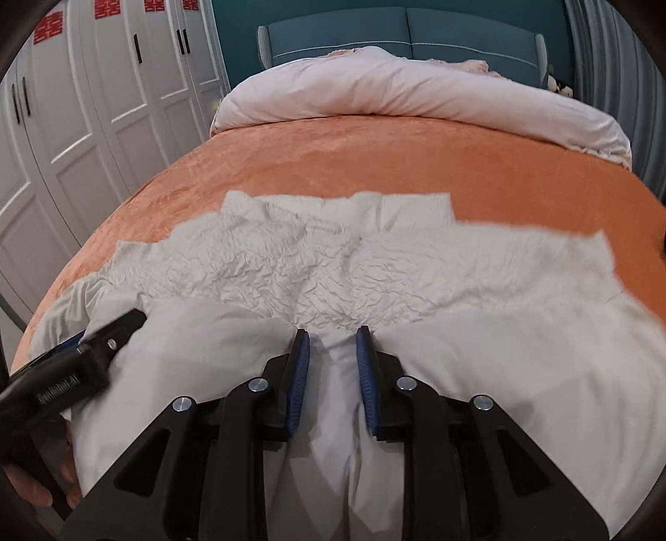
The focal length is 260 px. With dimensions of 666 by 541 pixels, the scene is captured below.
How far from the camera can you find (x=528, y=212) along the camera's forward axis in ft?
0.855

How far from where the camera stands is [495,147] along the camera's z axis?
434 millimetres

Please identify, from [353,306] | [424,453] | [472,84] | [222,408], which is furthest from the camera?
[472,84]

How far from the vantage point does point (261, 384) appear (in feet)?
0.248

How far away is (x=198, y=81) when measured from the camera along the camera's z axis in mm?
1263

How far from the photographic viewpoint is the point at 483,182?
1.056ft

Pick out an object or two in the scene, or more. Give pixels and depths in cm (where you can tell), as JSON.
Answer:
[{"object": "bed", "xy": [333, 166], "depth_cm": 40.9}, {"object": "large white garment", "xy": [333, 266], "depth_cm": 16.6}, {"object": "rolled pale duvet", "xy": [416, 87], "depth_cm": 57.5}, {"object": "blue headboard", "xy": [403, 33]}]

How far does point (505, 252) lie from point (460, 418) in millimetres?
151

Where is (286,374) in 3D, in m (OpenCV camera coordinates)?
(-0.016, 0.037, 0.085)

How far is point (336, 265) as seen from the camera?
0.547 feet

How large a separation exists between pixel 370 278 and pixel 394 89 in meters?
0.719

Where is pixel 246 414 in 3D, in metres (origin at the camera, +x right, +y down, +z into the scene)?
(-0.024, 0.041, 0.062)

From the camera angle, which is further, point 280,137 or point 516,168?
point 280,137

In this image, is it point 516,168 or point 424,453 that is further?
point 516,168

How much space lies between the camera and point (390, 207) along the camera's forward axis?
23.6cm

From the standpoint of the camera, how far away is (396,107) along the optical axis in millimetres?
644

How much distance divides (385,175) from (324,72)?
0.591 m

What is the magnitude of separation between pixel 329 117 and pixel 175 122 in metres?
1.170
